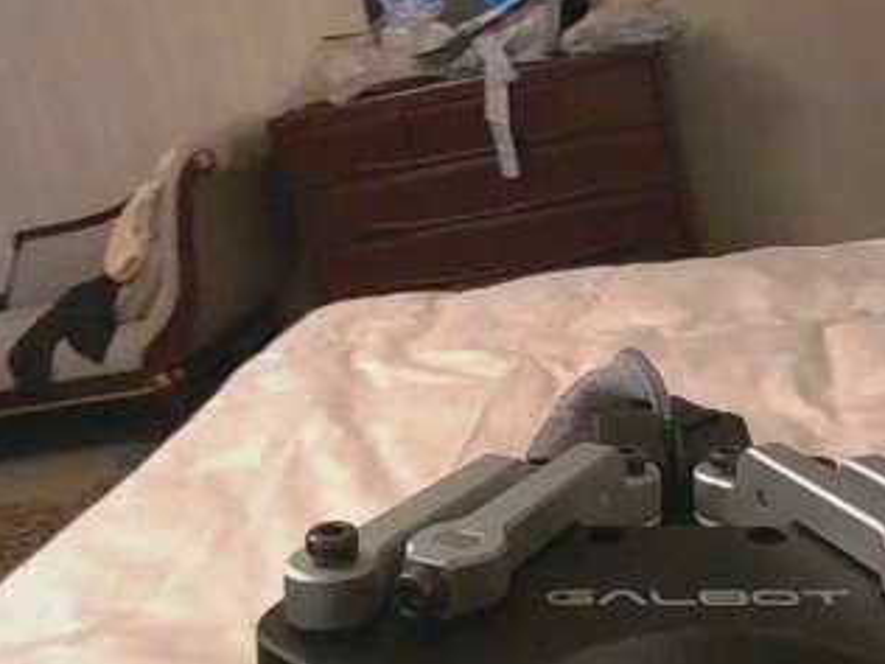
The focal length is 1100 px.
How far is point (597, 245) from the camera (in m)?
3.182
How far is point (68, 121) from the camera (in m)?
3.826
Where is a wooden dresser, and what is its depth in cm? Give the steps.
Position in the image: (404, 205)
Opposite edges: (294, 217), (677, 147)
Size in pixels = sqrt((677 - 294)^2 + (217 - 147)^2) = 389 px
Physical size ≈ 115.5 cm
Distance = focal length * physical size / size in pixels = 1100 * 115.5 / 389 = 326.6 cm
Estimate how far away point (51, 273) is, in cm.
379.7
